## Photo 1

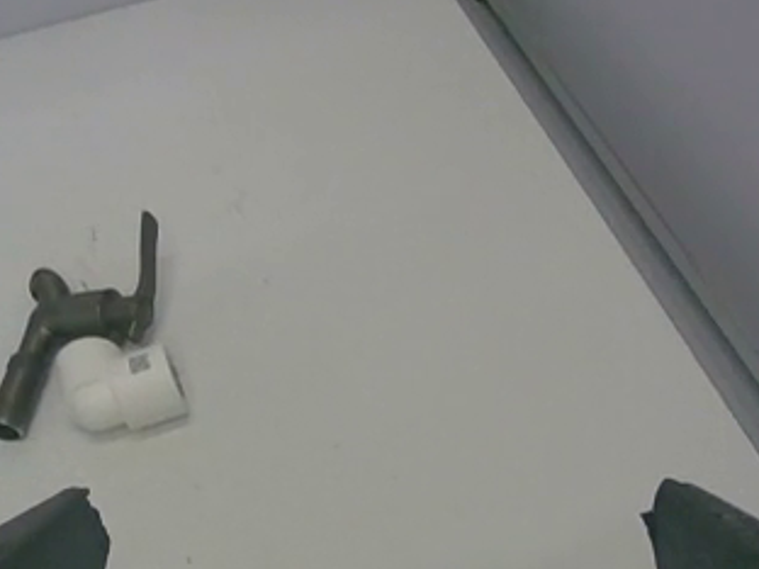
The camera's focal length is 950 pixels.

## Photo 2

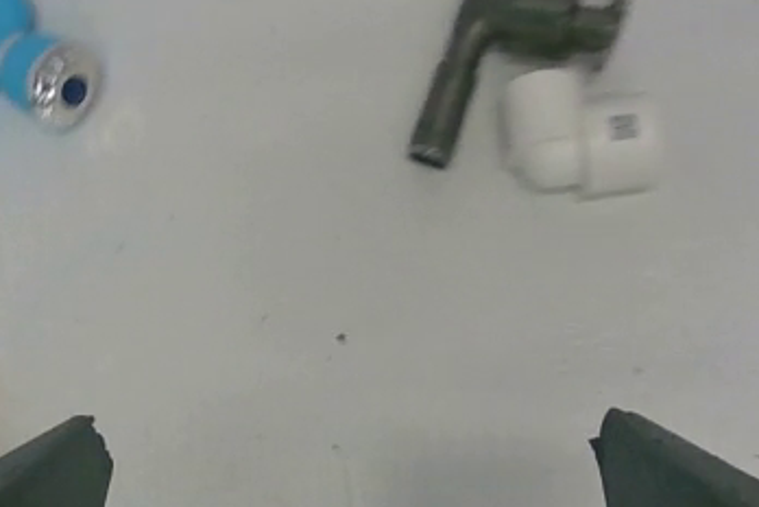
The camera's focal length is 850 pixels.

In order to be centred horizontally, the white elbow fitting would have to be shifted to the left.
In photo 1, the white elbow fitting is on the left.
